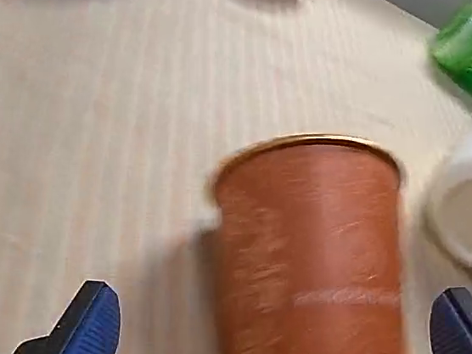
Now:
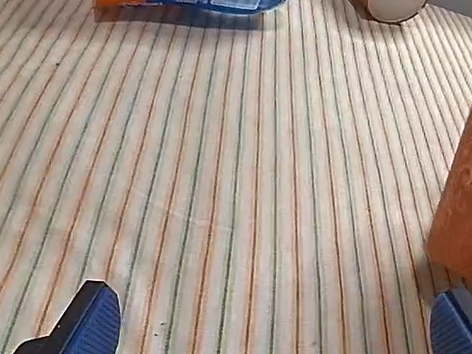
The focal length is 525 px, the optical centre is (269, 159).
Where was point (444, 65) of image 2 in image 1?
[336, 50]
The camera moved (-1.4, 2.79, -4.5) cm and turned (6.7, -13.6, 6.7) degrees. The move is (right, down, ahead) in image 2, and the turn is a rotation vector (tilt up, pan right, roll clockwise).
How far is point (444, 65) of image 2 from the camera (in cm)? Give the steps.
In image 1: (336, 50)
Lens distortion: too large to triangulate
Depth: about 38.1 cm
